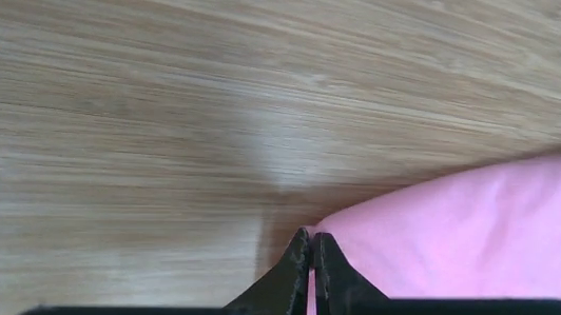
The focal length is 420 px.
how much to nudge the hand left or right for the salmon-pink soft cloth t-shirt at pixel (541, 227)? Right 12.5 centimetres.
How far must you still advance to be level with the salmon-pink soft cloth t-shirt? 4.7 centimetres.
